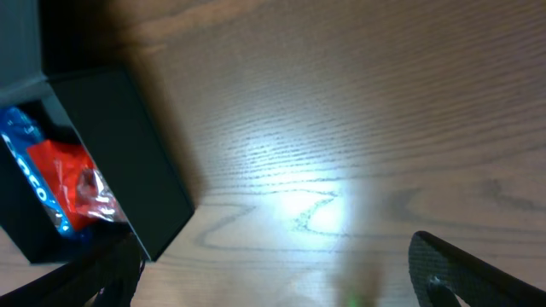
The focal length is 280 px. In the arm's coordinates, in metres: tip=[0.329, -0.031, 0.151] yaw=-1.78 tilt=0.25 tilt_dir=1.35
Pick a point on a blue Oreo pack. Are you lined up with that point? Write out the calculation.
Blue Oreo pack: at (21, 133)
Spot straight below the gripper: (318, 116)
Error right in the image ≈ -0.325 m
Error up in the image ≈ -0.038 m
Image right, in the arm's axes = (cos(yaw), sin(yaw)) = (cos(-1.78), sin(-1.78)) = (-0.208, -0.978)
Image up, in the arm's axes = (-sin(yaw), cos(yaw)) = (0.978, -0.208)
Move = error right × image right + error up × image up = -0.325 × (-0.208, -0.978) + (-0.038) × (0.978, -0.208) = (0.030, 0.326) m
New position = tip + move = (0.329, -0.031) + (0.030, 0.326) = (0.359, 0.295) m
Length of the move = √(0.030² + 0.326²) = 0.327 m
Lined up (within 0.02 m)? 0.327 ≥ 0.02, so no
